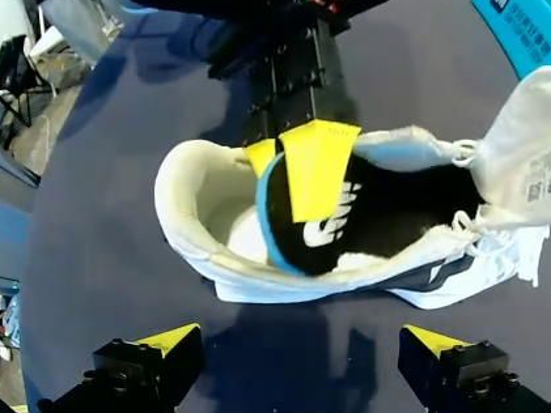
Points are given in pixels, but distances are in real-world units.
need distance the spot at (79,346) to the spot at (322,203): Around 254 millimetres.
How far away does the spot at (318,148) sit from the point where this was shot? Around 96 millimetres.
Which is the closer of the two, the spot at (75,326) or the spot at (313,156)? The spot at (313,156).
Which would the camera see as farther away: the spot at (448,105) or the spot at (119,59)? The spot at (119,59).
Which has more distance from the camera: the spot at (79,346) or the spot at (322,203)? The spot at (79,346).
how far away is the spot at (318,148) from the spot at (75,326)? Around 260 millimetres.
